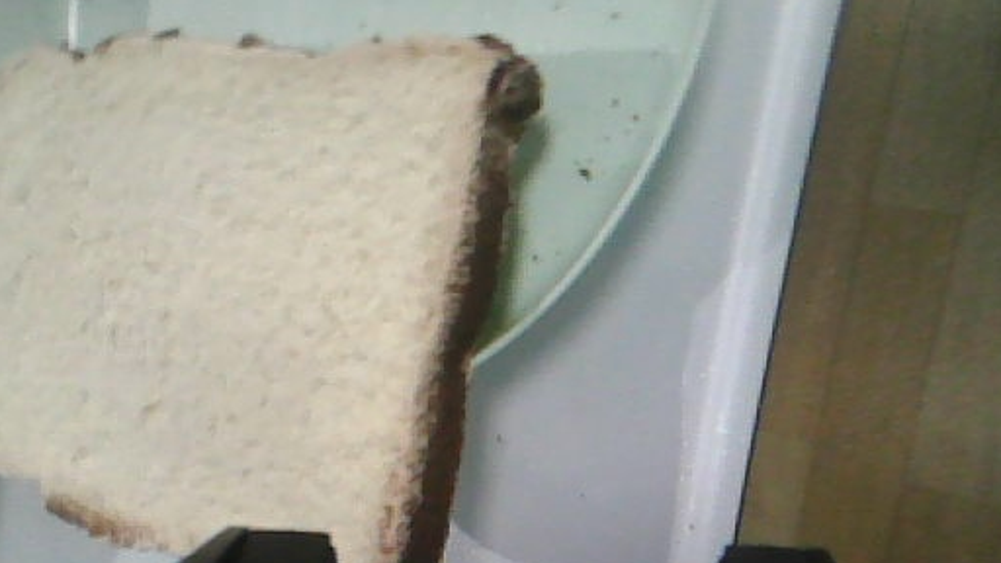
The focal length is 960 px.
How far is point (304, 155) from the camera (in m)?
0.179
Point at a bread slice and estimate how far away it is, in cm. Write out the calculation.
Pixel: (214, 266)
Endpoints: (155, 545), (260, 46)
Apparent span = sqrt((260 - 155)^2 + (545 - 46)^2) = 510 px
True span ≈ 10.2 cm
Depth = focal length * true span / apparent span = 960 * 10.2 / 510 = 19.2 cm
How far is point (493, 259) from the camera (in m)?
0.168
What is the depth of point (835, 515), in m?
0.944
